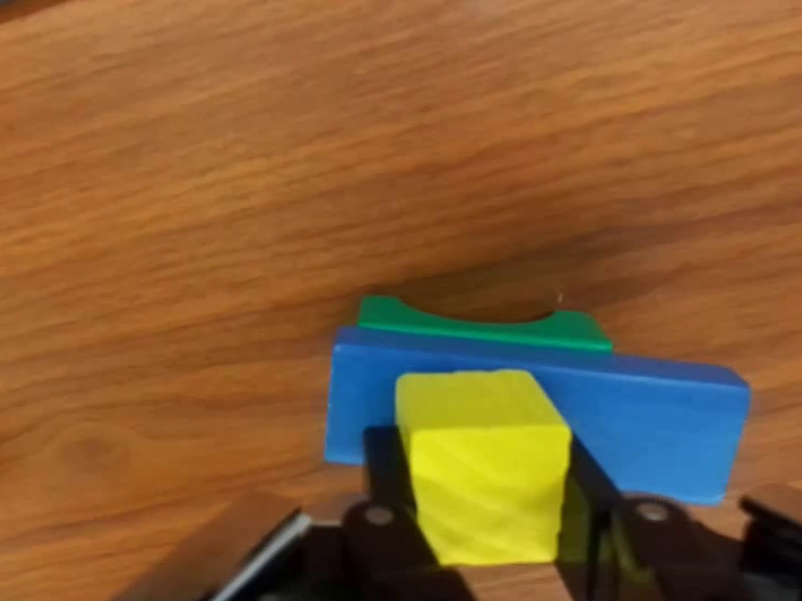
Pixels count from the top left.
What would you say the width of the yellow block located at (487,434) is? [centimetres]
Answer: It measures about 2.9 centimetres.
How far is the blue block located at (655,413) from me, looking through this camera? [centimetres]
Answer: 16.7 centimetres.
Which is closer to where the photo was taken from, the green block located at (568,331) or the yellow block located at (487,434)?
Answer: Looks like the yellow block.
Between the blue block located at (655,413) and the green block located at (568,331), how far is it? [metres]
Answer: Roughly 0.030 metres.
